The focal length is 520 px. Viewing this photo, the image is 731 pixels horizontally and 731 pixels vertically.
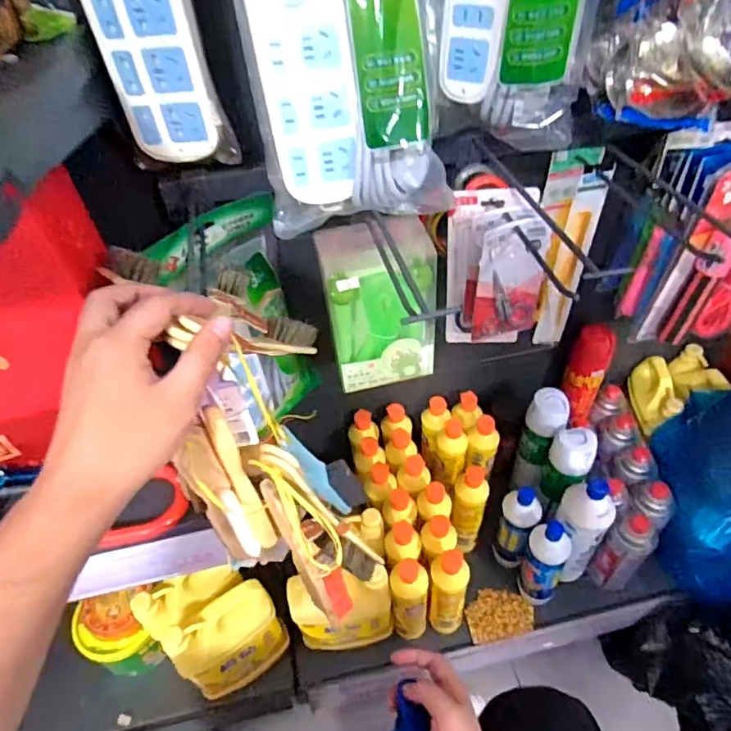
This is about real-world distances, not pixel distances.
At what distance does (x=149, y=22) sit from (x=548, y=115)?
345mm

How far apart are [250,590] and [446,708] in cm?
37.3

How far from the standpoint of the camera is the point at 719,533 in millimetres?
764

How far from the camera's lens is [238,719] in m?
0.83

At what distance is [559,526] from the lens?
0.77 meters

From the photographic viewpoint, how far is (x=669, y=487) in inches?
32.66

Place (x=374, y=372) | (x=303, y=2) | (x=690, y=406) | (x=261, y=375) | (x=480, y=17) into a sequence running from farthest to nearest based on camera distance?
1. (x=690, y=406)
2. (x=261, y=375)
3. (x=374, y=372)
4. (x=480, y=17)
5. (x=303, y=2)

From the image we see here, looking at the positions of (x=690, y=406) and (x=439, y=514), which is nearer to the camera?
(x=439, y=514)

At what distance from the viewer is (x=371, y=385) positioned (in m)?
0.61

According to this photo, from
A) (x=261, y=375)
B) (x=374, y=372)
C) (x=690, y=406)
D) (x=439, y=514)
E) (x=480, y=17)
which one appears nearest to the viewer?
(x=480, y=17)

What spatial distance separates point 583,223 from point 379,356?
0.929 ft

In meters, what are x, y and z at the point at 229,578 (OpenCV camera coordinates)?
(-0.201, 0.316, 0.773)

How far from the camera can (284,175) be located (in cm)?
44.3

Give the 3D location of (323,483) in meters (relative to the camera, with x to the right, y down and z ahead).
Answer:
(-0.045, 0.125, 0.554)

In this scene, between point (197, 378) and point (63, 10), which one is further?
point (63, 10)

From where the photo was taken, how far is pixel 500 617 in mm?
863

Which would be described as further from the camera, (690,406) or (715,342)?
(715,342)

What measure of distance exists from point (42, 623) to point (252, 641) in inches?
22.40

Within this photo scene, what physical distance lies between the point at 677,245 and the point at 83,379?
618mm

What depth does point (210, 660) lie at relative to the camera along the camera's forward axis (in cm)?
70.8

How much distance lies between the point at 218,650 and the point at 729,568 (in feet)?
2.42

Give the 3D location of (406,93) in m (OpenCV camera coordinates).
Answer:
(0.032, -0.215, 0.411)

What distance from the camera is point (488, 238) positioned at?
0.50 metres
